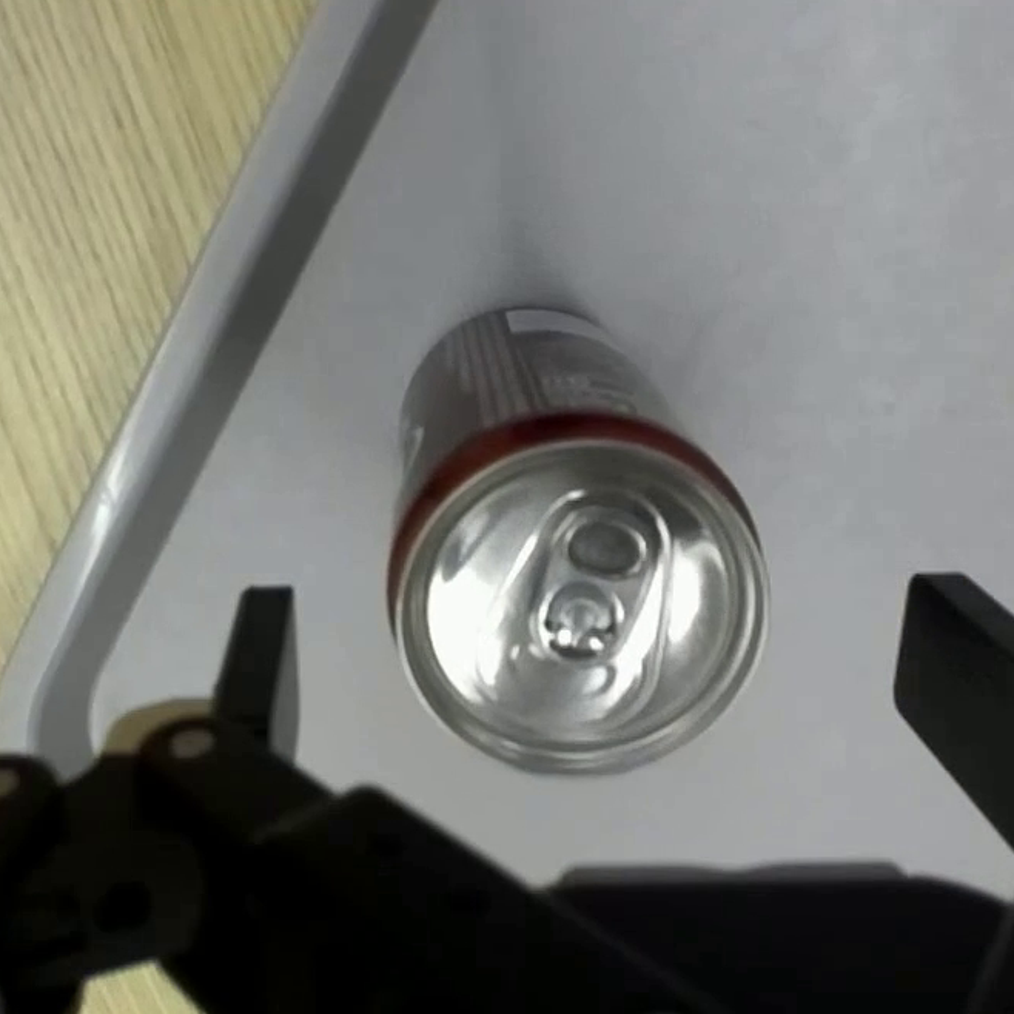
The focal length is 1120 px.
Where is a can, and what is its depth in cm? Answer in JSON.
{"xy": [580, 575], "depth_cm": 16.2}
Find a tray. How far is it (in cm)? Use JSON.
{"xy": [942, 205], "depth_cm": 24.2}
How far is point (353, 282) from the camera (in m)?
0.253
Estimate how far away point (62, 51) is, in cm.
24.1
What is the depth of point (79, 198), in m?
0.251
